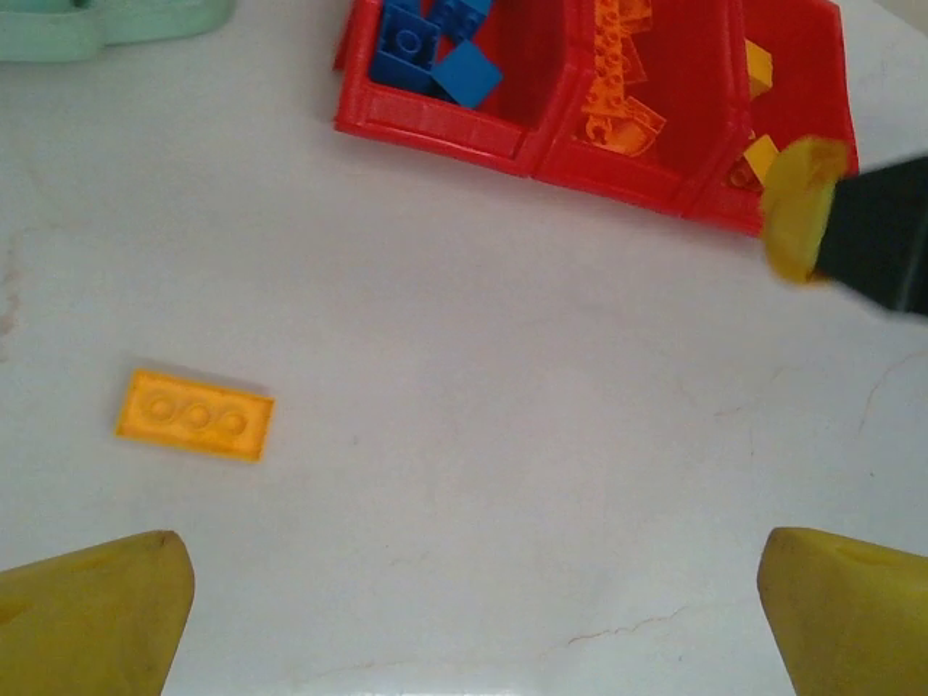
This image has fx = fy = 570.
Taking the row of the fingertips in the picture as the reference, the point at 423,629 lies below it.
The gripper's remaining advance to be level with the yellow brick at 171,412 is 153 mm.
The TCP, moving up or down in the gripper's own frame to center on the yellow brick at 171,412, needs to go 69 mm down.
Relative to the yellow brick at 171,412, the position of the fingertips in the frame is lower.
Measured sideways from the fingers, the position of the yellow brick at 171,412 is 138 mm to the left.
